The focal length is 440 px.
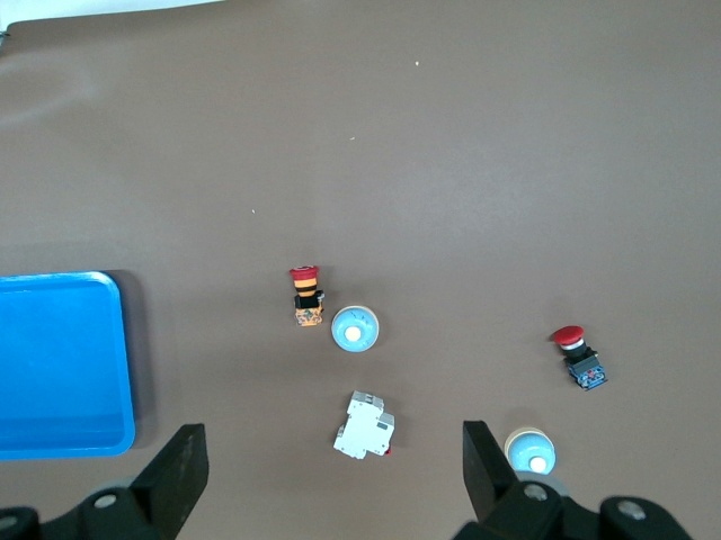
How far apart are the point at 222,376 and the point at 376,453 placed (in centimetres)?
24.3

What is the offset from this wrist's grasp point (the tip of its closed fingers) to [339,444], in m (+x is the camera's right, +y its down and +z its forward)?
(-0.020, 0.173, 0.420)

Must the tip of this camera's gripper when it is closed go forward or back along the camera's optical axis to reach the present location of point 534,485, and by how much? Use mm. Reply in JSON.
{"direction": "back", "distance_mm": 58}

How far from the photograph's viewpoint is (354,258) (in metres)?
0.60

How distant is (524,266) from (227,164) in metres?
0.43

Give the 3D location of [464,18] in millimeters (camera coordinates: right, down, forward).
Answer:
(132, -328, 559)

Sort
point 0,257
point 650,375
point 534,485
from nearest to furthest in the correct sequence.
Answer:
1. point 534,485
2. point 650,375
3. point 0,257

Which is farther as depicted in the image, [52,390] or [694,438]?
[52,390]

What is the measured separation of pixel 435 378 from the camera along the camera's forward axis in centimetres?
60.2

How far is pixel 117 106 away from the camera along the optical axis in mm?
602

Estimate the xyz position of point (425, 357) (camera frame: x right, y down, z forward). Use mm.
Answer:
(86, 118, 601)

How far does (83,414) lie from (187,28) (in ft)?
1.88

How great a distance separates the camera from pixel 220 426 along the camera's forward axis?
24.82 inches

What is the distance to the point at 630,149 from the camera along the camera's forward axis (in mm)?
557

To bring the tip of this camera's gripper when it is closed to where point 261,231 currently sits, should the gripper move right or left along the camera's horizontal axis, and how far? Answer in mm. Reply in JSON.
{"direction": "left", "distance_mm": 129}

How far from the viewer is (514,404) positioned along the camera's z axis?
0.60m

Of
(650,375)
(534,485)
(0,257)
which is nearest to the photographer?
(534,485)

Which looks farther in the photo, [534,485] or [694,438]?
[694,438]

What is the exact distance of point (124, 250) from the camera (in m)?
0.62

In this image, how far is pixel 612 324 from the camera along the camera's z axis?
57.8cm

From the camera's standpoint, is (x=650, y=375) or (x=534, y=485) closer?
(x=534, y=485)

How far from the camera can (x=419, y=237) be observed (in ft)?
1.93

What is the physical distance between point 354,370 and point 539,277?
0.922 feet

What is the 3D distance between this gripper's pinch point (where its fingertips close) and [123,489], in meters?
0.07

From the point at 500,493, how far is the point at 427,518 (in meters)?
0.59

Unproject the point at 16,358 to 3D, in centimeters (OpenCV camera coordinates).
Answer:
(-51.5, 12.9, 64.1)

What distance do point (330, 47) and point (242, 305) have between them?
36.9cm
